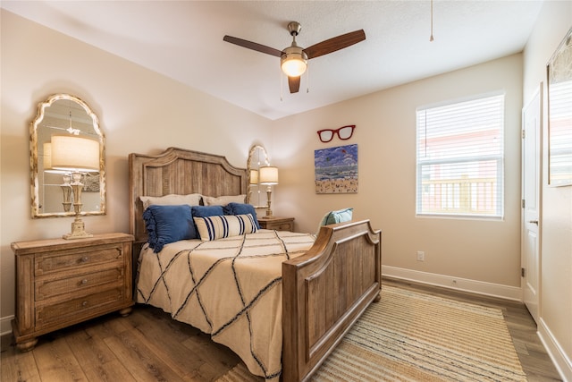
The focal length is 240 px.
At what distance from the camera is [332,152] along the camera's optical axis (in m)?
3.92

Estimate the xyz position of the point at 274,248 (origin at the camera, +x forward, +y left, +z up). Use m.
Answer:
(2.09, 0.10, -0.49)

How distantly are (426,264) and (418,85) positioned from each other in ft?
7.58

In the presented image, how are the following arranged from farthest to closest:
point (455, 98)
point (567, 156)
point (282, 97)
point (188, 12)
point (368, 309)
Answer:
point (282, 97) → point (455, 98) → point (368, 309) → point (188, 12) → point (567, 156)

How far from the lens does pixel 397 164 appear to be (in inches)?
131

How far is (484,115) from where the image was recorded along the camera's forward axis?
2.82 m

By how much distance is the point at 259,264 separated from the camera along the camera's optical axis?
1584mm

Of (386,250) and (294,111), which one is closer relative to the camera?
(386,250)

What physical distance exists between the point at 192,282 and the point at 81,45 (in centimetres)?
257

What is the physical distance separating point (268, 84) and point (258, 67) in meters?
0.44

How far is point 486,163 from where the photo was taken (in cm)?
281

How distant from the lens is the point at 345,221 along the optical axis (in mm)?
2139

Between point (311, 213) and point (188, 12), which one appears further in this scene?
point (311, 213)

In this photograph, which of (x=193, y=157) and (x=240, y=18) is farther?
(x=193, y=157)

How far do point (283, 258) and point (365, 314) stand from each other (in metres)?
1.18

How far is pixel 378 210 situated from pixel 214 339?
267 cm

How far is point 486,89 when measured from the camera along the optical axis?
2.77 meters

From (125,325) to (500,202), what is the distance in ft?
13.0

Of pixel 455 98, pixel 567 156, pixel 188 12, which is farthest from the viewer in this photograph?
pixel 455 98

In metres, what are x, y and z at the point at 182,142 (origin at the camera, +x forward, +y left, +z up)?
(3.27, 1.38, 0.65)

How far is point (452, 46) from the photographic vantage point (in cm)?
246

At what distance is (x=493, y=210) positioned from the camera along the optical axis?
2768mm

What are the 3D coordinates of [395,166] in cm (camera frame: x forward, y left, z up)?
(336, -151, 33)
